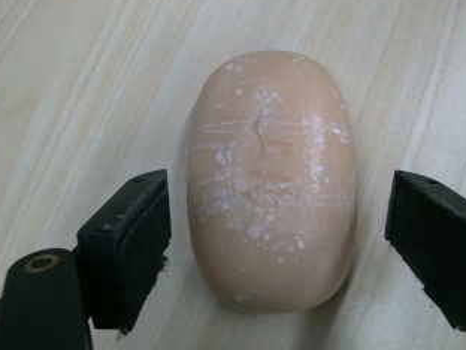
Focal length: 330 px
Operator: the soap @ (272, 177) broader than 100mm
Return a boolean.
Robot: False
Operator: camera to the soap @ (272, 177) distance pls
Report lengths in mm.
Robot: 103mm
